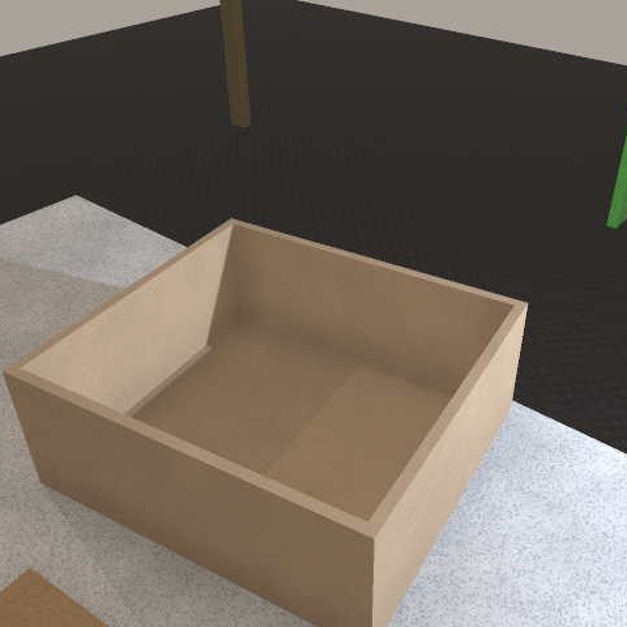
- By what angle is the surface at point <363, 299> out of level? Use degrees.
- roughly 90 deg
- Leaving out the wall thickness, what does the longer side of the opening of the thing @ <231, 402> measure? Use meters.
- roughly 0.274 m
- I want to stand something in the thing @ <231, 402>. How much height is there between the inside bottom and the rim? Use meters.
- roughly 0.104 m
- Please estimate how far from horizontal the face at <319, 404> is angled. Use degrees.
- roughly 0 deg
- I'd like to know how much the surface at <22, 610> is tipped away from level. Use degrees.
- roughly 0 deg
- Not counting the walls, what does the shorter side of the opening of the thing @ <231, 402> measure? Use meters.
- roughly 0.243 m
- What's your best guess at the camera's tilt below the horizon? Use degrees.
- roughly 35 deg
